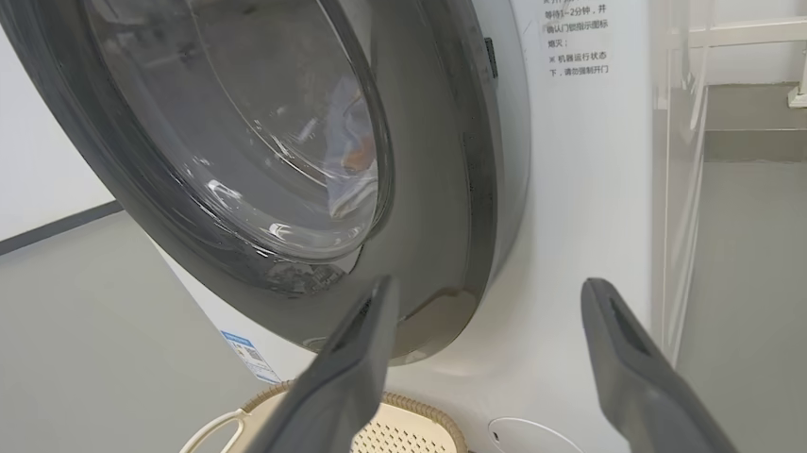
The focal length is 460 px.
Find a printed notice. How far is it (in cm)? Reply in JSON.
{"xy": [575, 13], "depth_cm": 20.2}
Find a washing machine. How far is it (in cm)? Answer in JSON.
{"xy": [395, 18], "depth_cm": 18.8}
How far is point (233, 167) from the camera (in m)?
0.443
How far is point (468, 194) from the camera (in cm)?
22.7
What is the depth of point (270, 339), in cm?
55.9
